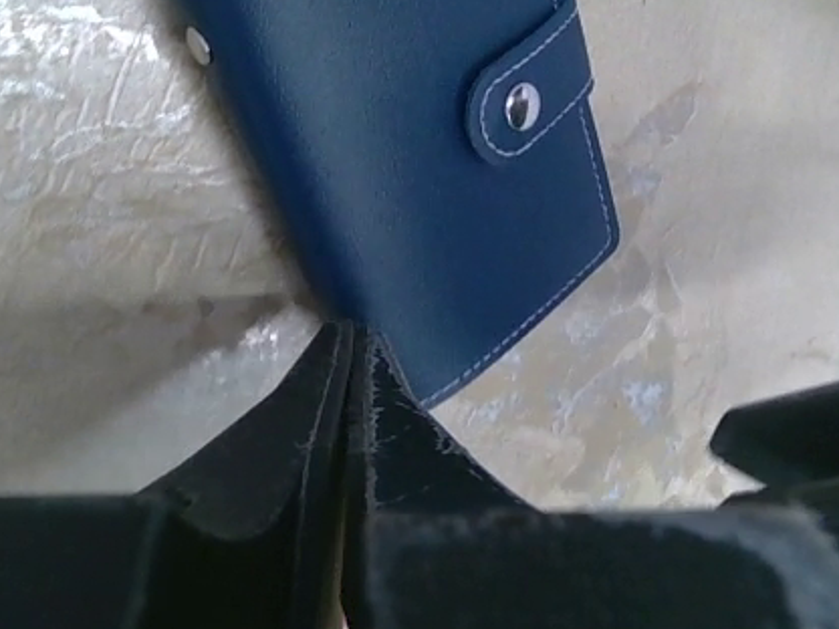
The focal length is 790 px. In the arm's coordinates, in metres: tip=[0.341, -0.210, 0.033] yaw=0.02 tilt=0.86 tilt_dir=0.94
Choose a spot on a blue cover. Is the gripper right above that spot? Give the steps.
Blue cover: pixel (372, 7)
Where the gripper would land: (302, 317)
Error right in the picture ≈ 0.003 m
Error up in the picture ≈ 0.062 m
Picture right, in the arm's axes = (cos(yaw), sin(yaw)) = (cos(0.02), sin(0.02)) = (1.000, 0.020)
Picture up, in the arm's axes = (-sin(yaw), cos(yaw)) = (-0.020, 1.000)
Move = error right × picture right + error up × picture up = 0.003 × (1.000, 0.020) + 0.062 × (-0.020, 1.000) = (0.002, 0.062) m
Goal = tip + move = (0.341, -0.210) + (0.002, 0.062) = (0.343, -0.148) m
Length of the move = √(0.002² + 0.062²) = 0.062 m
Lined up (within 0.02 m)? 0.062 ≥ 0.02, so no
